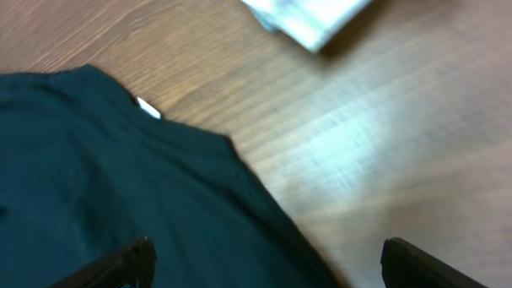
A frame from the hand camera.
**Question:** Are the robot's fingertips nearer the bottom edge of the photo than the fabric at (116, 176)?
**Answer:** yes

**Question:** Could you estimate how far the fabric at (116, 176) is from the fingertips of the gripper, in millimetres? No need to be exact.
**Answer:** 207 mm

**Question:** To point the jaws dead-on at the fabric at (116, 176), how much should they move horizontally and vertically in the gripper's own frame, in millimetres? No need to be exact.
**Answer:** left by 139 mm / down by 53 mm

